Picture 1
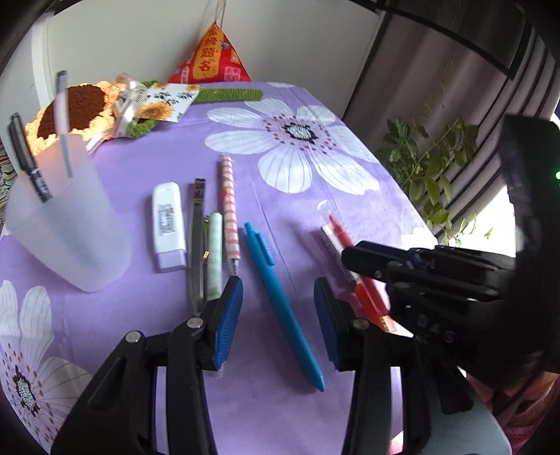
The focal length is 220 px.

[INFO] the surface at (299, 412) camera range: 11 centimetres
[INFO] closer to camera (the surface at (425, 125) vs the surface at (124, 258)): The surface at (124, 258)
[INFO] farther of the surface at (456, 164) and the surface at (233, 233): The surface at (456, 164)
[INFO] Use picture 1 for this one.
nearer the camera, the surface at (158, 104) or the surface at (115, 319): The surface at (115, 319)
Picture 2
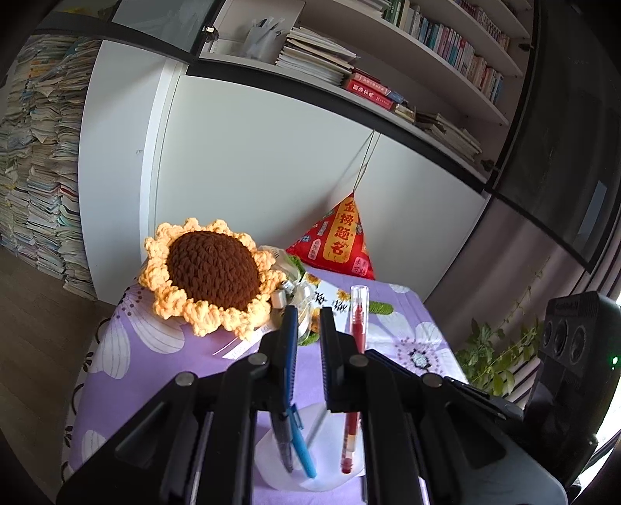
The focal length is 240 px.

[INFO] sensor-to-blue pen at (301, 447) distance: 10 centimetres
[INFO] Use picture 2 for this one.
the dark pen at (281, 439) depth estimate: 10 centimetres
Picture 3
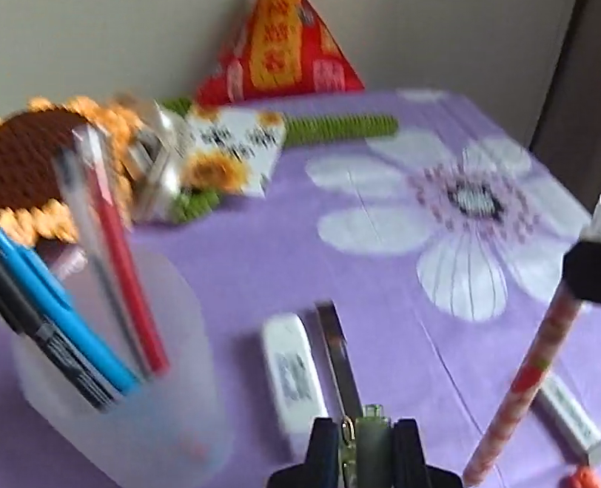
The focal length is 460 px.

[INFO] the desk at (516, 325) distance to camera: 26 centimetres
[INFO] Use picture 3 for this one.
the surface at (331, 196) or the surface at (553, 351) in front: The surface at (553, 351)
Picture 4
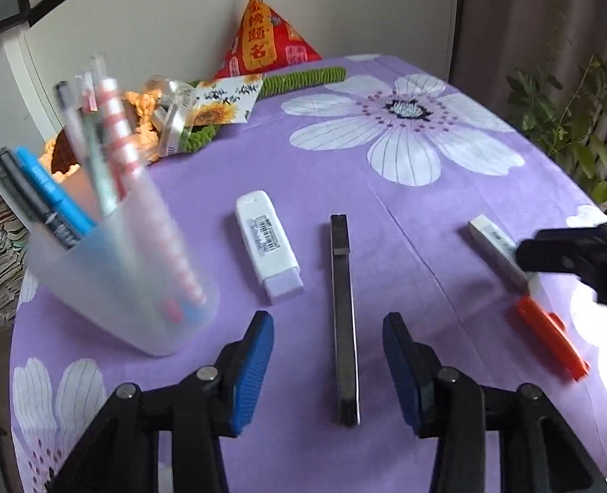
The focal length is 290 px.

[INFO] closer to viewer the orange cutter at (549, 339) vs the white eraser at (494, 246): The orange cutter
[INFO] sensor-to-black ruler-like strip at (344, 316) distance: 14 centimetres
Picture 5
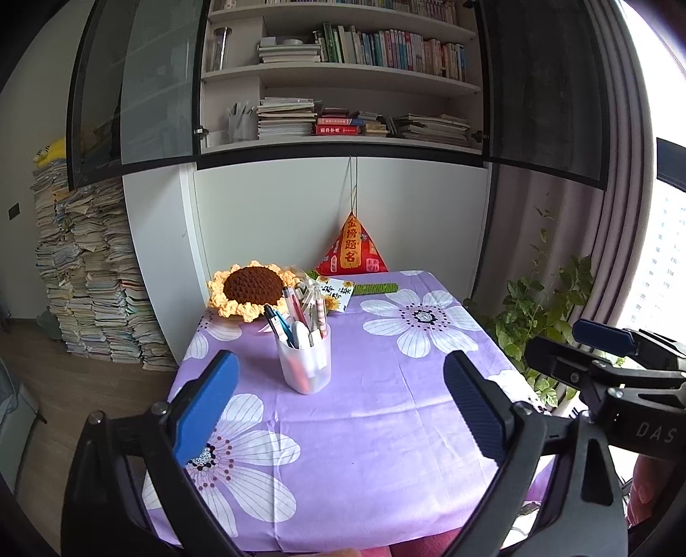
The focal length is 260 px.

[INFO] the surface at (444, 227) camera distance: 91 centimetres
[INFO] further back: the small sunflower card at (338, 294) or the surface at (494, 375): The small sunflower card at (338, 294)
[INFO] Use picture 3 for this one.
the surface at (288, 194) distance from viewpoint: 35 centimetres
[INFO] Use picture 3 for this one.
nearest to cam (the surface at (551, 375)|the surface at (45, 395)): The surface at (45, 395)
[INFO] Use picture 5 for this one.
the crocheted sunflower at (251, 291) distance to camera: 50 centimetres
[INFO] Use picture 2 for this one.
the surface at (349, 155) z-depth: 56 centimetres
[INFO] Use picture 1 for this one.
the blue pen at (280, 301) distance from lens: 14 centimetres
